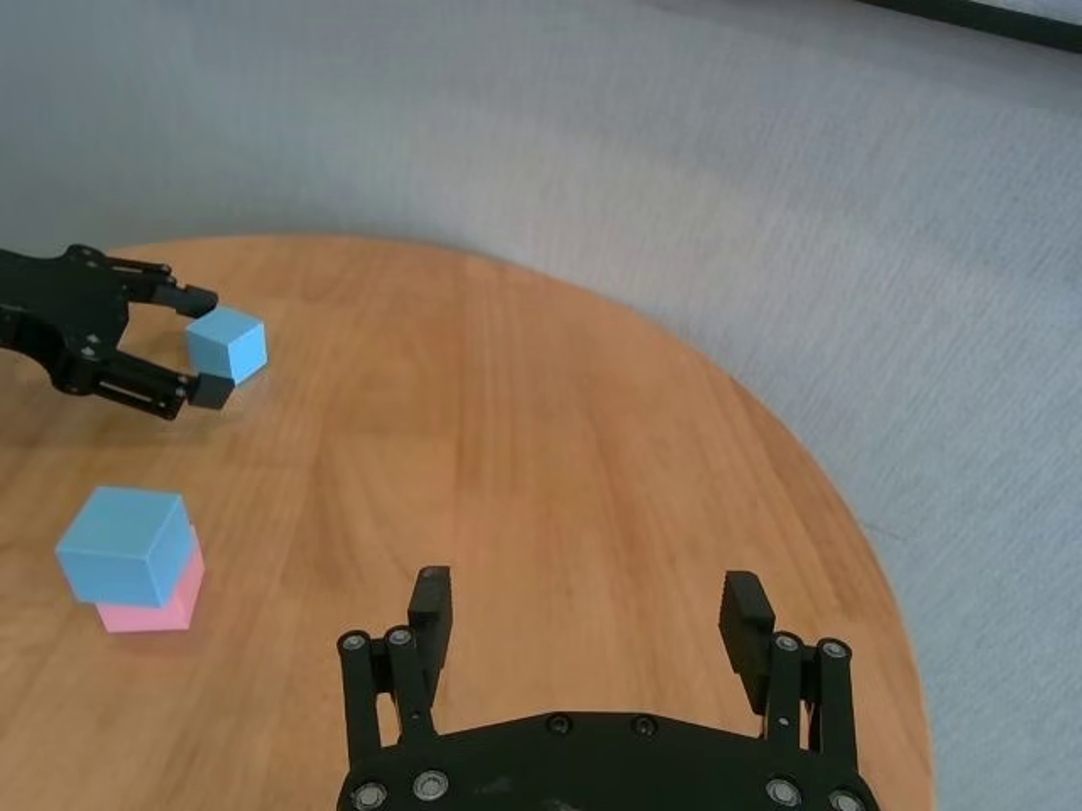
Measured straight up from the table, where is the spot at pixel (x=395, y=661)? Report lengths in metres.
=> About 0.132 metres.
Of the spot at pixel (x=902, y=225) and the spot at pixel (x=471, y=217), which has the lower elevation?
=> The spot at pixel (x=471, y=217).
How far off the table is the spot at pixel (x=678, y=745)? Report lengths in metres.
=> About 0.156 metres.
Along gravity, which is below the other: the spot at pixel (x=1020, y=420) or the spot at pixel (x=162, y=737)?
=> The spot at pixel (x=162, y=737).
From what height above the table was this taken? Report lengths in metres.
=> About 0.258 metres.
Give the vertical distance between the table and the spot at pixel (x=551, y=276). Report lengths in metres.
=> About 0.000 metres.
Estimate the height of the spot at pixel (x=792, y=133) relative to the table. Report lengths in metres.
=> About 0.158 metres.
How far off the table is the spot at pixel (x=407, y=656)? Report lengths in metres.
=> About 0.133 metres.
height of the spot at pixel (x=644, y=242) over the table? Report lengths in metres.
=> About 0.055 metres.
